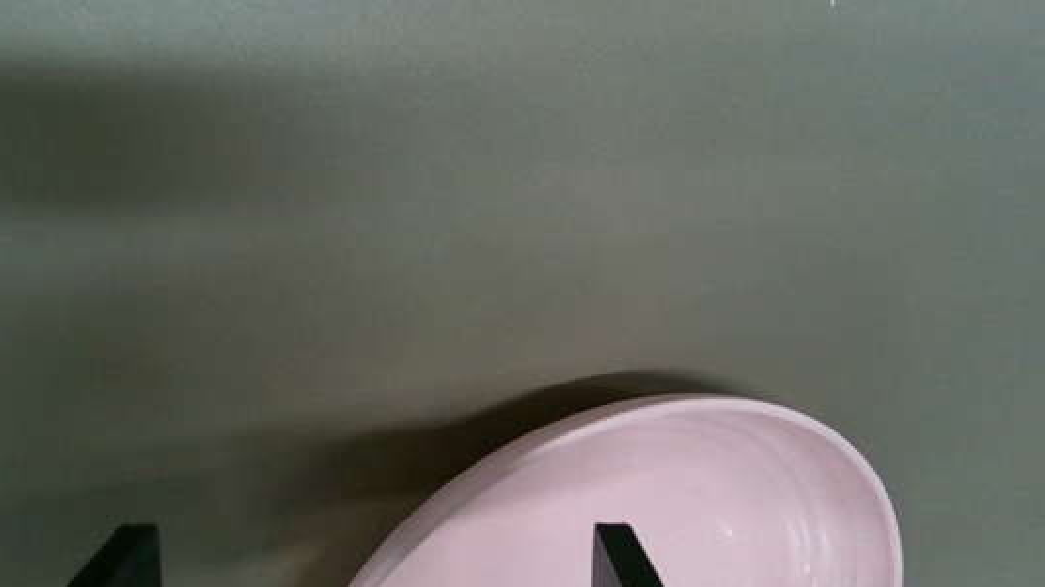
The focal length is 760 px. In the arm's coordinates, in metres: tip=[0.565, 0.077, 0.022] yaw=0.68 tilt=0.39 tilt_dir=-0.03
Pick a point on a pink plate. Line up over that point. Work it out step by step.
Pink plate: pixel (674, 505)
Spot straight below the gripper: (349, 469)
Offset right in the picture ≈ 0.096 m
Offset up in the picture ≈ -0.033 m
Picture right, in the arm's axes = (cos(yaw), sin(yaw)) = (cos(0.68), sin(0.68)) = (0.778, 0.629)
Picture up, in the arm's axes = (-sin(yaw), cos(yaw)) = (-0.629, 0.778)
Move = offset right × picture right + offset up × picture up = 0.096 × (0.778, 0.629) + (-0.033) × (-0.629, 0.778) = (0.095, 0.035) m
New position = tip + move = (0.565, 0.077) + (0.095, 0.035) = (0.660, 0.112) m
Length of the move = √(0.095² + 0.035²) = 0.101 m
Already lined up (within 0.02 m)? 0.101 ≥ 0.02, so no
